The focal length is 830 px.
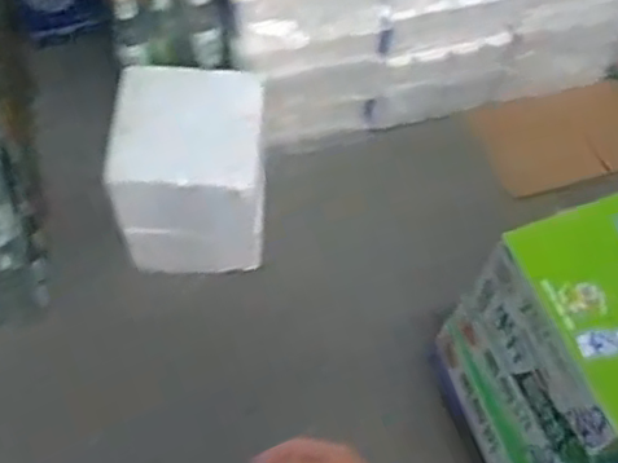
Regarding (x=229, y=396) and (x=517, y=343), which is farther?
(x=229, y=396)

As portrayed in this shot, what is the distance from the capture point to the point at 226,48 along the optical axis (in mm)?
1706

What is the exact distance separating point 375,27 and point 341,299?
678mm

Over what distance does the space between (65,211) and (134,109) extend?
2.817 ft

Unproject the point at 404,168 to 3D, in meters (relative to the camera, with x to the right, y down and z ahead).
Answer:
(0.239, -0.157, 2.050)

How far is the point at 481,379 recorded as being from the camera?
1388 millimetres

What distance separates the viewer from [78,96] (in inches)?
87.89

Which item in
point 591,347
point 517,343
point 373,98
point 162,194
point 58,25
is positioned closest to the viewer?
point 591,347

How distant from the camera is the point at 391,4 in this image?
1.700 metres

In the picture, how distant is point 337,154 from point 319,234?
200mm

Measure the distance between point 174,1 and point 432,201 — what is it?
0.847m

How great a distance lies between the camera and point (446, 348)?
1.452 metres

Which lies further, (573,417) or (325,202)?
(325,202)

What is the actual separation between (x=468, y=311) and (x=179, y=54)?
2.514 feet

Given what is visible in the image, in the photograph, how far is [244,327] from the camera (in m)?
2.115

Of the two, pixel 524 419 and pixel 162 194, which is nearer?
pixel 524 419

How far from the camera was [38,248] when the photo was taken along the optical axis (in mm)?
1714

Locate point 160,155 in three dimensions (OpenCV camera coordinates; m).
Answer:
(-0.283, -0.145, 1.572)

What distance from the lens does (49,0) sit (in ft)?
6.722

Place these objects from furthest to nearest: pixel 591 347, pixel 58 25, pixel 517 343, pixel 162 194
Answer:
1. pixel 58 25
2. pixel 162 194
3. pixel 517 343
4. pixel 591 347

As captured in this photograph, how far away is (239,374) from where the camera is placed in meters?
2.143

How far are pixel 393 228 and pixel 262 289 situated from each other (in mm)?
360

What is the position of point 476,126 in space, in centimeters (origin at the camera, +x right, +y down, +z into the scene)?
(42.0, -26.6, 206.4)
